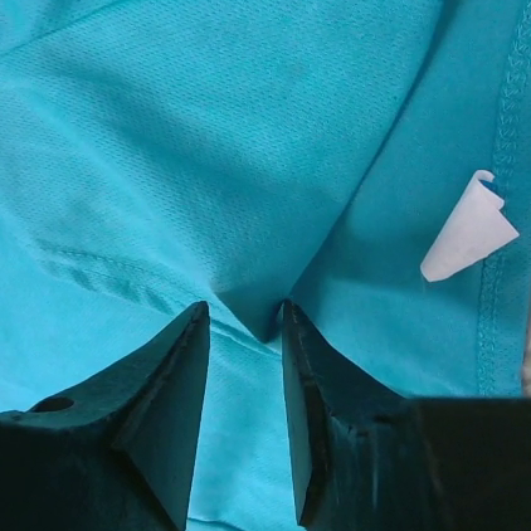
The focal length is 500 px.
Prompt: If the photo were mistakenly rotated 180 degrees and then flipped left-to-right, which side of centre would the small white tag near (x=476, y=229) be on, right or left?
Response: right

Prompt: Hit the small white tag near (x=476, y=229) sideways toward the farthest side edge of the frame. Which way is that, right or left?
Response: left

